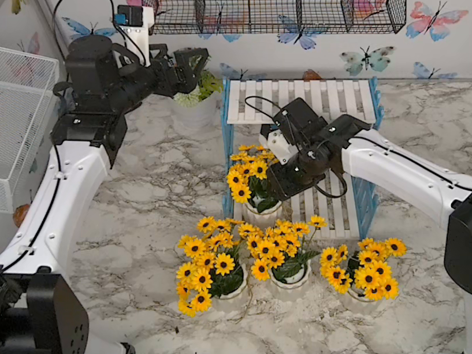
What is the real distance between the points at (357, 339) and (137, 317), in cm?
42.1
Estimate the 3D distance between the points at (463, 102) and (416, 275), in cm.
53.5
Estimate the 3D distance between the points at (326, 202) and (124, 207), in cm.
45.7
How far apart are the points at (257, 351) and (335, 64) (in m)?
0.761
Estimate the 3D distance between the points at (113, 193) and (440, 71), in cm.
94.8
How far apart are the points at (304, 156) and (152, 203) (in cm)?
45.5
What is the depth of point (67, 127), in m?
0.570
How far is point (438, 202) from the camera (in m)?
0.526
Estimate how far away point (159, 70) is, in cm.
67.3
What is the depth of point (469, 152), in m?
1.088
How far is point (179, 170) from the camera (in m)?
1.052
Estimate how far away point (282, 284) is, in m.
0.801
